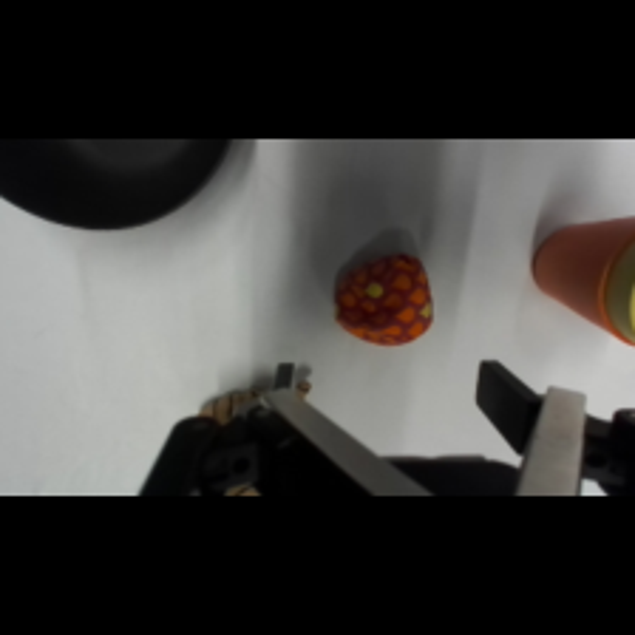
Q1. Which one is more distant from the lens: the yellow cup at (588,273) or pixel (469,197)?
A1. Pixel (469,197)

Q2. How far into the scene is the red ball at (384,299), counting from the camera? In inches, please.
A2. 9.3 in

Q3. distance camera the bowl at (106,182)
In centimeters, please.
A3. 24.1 cm

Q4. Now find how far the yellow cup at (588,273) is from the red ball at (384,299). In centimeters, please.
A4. 12.5 cm

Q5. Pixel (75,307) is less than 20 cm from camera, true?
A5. No

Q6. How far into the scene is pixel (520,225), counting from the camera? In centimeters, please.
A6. 26.6 cm

